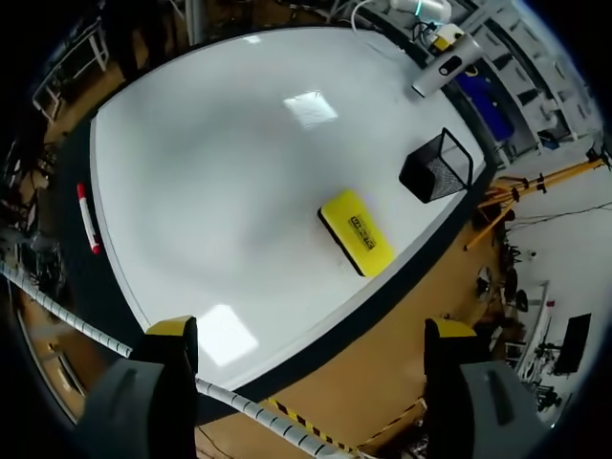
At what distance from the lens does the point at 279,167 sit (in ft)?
0.835

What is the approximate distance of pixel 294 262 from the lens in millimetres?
244

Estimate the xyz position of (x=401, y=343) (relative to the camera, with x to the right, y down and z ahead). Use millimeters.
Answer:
(613, 747, 1128)

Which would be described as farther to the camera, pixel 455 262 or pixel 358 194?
pixel 455 262

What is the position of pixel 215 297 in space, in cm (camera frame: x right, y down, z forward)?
(-11.4, 7.6, 21.4)

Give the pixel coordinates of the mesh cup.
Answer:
(437, 165)

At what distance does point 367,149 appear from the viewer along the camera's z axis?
0.295 meters

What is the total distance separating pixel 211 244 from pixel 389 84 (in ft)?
1.587

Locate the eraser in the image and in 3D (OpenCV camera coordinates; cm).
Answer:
(356, 232), at (5.5, -0.1, 24.0)

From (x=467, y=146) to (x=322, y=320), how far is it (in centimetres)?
57.0

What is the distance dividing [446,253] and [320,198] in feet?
4.972

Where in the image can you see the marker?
(87, 216)

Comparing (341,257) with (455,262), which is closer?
(341,257)

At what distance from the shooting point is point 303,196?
0.846 ft

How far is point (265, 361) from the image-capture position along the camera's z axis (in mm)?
217

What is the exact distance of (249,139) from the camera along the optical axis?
24.9cm

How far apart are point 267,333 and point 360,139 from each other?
316 mm

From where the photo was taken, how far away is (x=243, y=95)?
256 mm

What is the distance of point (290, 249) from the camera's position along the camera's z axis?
0.803 feet

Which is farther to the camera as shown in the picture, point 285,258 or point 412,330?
point 412,330
